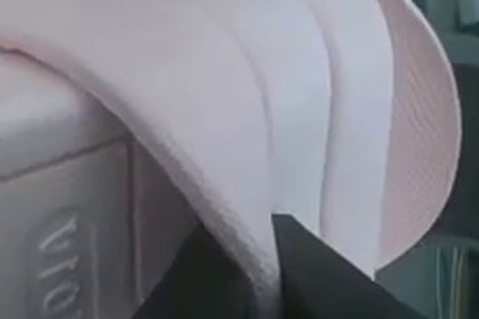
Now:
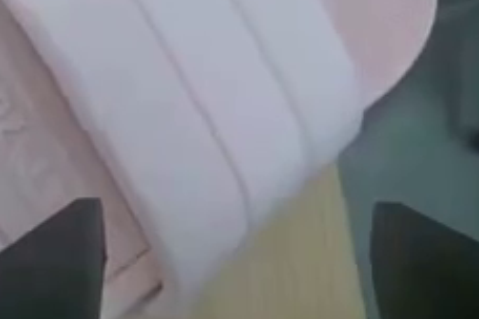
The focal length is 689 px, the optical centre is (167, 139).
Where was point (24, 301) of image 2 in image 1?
on the gripper
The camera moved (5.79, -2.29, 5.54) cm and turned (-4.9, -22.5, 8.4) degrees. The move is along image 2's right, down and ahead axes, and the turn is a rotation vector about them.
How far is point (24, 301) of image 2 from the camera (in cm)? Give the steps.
Match in image 1: it moves with the camera, so can't triangulate
Estimated depth ≈ 7.3 cm
